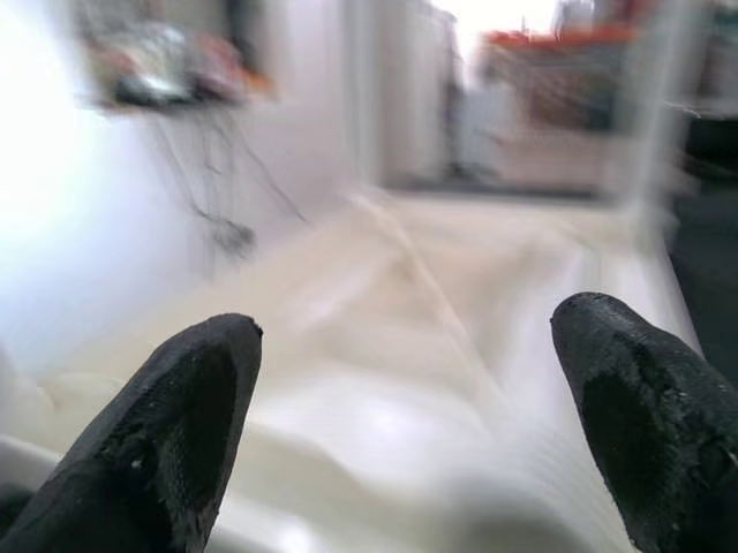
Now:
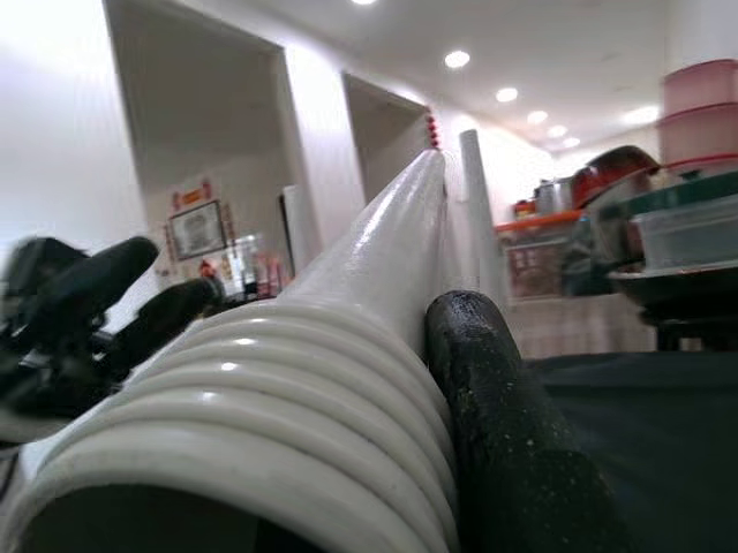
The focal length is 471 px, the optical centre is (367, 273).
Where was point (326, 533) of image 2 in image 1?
moved
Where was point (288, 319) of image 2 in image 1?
moved
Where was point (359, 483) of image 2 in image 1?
moved
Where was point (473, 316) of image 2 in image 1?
on the gripper
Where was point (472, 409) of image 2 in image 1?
on the gripper
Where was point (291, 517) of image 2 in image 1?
moved
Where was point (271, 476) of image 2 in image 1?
moved
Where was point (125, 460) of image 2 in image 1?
moved
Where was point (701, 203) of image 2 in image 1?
out of view
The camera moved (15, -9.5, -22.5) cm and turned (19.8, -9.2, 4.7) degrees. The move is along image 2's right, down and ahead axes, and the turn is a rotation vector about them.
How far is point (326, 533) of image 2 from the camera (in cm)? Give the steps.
In image 1: it moved, so can't triangulate
Estimated depth: about 5.4 cm
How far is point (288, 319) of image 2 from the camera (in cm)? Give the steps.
In image 1: it moved, so can't triangulate
Estimated depth: about 7.2 cm
